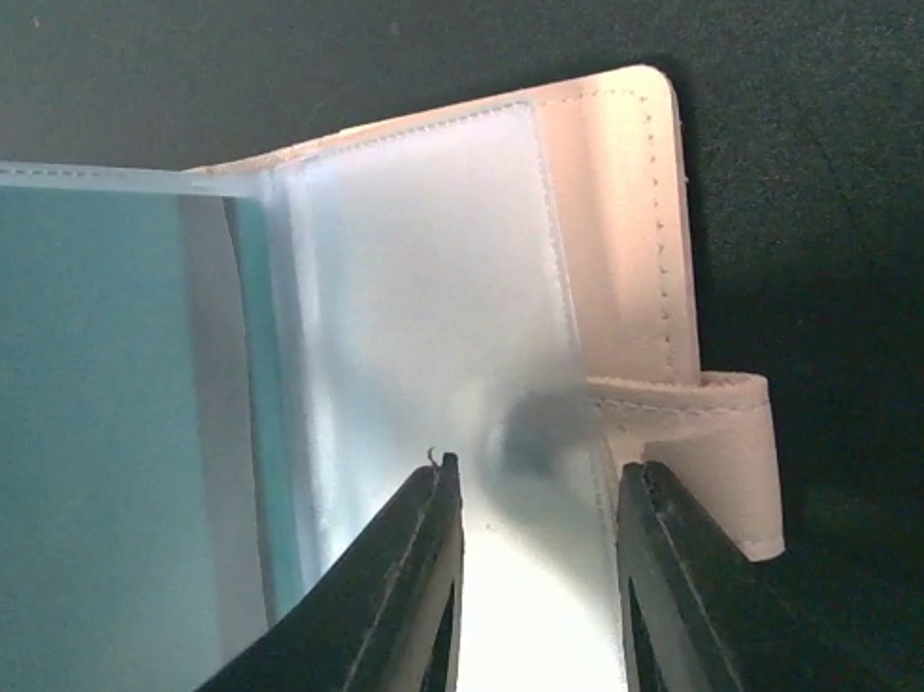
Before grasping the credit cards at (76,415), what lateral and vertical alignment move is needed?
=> 6.2 cm to the left; 0.9 cm up
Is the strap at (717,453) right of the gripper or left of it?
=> Right
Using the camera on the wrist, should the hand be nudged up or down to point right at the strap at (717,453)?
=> Up
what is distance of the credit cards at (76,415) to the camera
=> Around 9.7 cm
